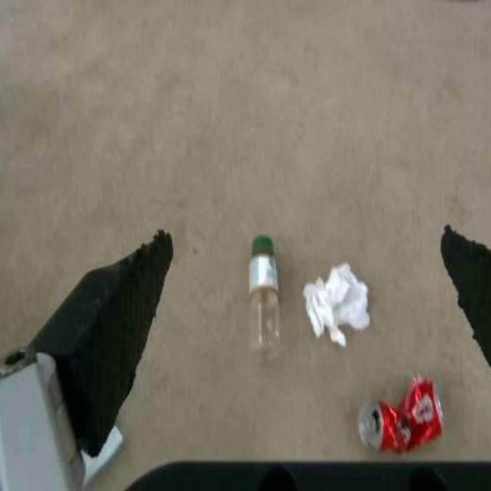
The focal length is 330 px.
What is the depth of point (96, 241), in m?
0.663
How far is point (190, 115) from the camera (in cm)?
83.2
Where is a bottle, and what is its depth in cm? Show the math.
Pixel: (264, 299)
Opposite edges: (250, 295), (279, 294)
Span in the image = sqrt((279 - 250)**2 + (295 - 294)**2) = 29 px
True span ~ 5.0 cm
Distance from the camera = focal length * true span / span in the image = 330 * 5.0 / 29 = 56.9 cm
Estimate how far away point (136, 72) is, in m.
0.914
